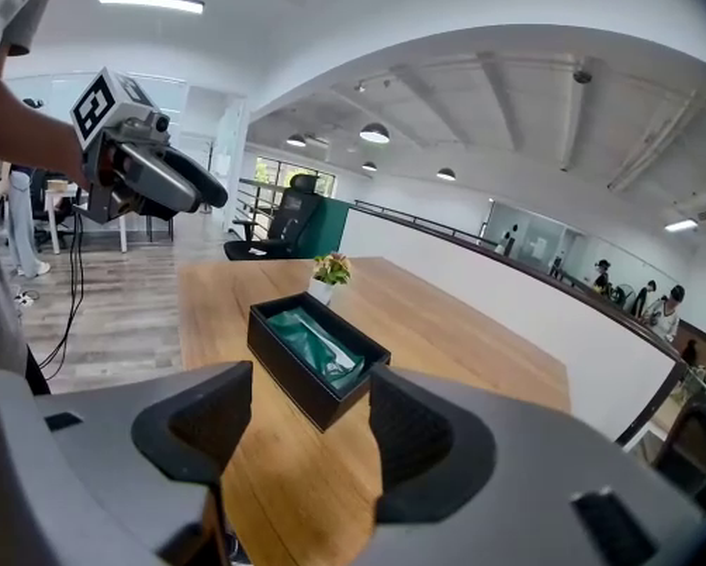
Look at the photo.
**Question:** Is the camera closer to the spot at pixel (252,66) than to the box? Answer yes or no.
**Answer:** No

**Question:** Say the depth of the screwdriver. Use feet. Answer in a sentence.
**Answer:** I can't answer that: there isn't a screwdriver in the photo.

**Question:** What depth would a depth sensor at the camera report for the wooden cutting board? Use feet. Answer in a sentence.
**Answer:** No wooden cutting board in view, so I can't say.

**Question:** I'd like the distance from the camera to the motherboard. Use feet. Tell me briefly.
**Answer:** I don't see any motherboard in this image.

**Question:** 3.6 ft — is the spot at pixel (176,110) closer than that to the camera? Answer yes or no.
**Answer:** No

**Question:** What's the distance from my viewpoint to the spot at pixel (363,331)? Use feet. Tell me briefly.
**Answer:** 1.8 ft or so.

